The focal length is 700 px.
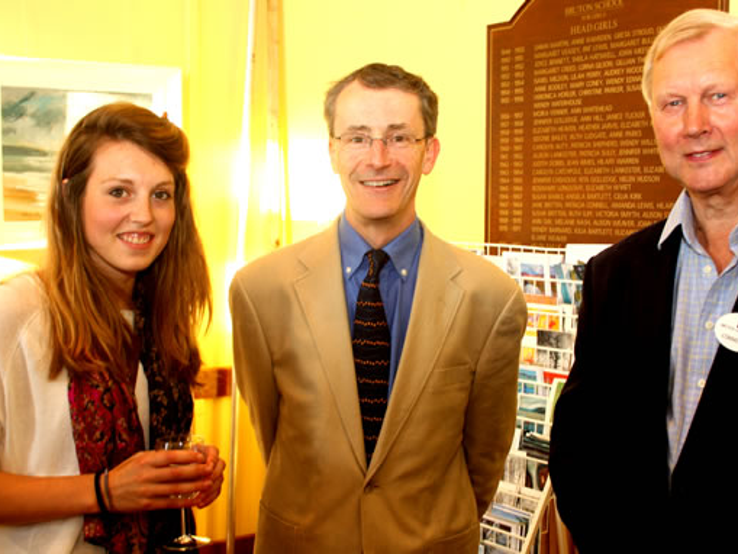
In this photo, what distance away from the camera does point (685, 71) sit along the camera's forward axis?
4.78 feet

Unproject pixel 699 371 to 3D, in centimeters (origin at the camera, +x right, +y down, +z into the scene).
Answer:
(70, 20, 148)

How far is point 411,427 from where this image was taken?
5.62 ft

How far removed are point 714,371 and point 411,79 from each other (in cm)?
100

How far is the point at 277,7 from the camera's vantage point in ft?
13.3

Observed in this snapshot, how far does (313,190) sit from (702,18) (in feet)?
9.13

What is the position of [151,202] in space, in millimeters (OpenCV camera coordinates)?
(-503, -173, 1629)

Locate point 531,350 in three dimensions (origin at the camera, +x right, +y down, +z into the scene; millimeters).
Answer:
(597, 269, 2577)

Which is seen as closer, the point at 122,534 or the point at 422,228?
the point at 122,534

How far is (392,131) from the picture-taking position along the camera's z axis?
1782mm

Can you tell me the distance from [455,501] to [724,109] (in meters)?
1.11

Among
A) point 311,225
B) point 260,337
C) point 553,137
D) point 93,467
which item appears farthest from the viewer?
point 311,225

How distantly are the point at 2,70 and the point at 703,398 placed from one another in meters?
3.36

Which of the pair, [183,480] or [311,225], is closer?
[183,480]

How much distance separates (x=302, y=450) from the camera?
5.73 feet

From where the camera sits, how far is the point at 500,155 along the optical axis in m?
3.03

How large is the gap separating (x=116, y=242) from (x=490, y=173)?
189 centimetres

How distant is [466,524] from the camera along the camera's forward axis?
5.88 ft

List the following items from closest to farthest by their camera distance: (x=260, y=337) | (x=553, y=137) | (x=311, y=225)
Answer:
(x=260, y=337)
(x=553, y=137)
(x=311, y=225)

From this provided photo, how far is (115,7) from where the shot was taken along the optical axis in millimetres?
3722

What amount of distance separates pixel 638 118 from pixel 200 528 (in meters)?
3.21

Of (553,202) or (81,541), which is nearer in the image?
(81,541)

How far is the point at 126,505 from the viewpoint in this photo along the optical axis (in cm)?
146
